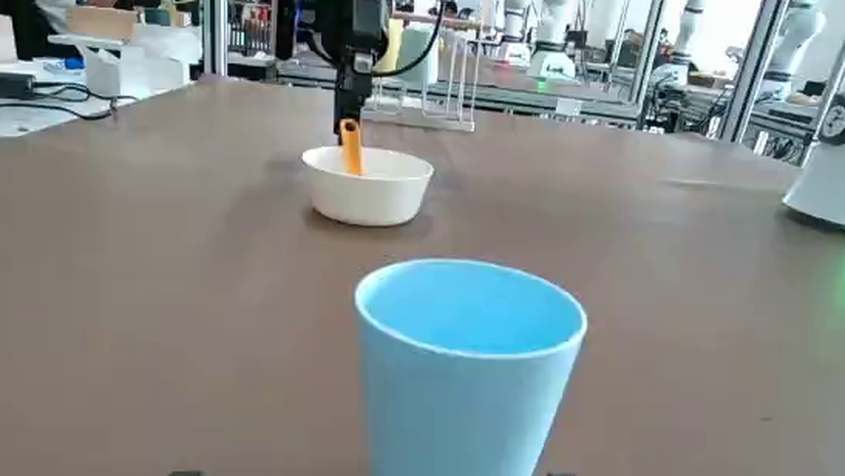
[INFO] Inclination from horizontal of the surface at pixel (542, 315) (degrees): 76°
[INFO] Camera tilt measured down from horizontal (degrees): 19°
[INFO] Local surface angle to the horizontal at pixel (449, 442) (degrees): 83°
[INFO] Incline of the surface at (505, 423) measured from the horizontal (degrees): 83°
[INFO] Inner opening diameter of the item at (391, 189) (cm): 10.7 centimetres
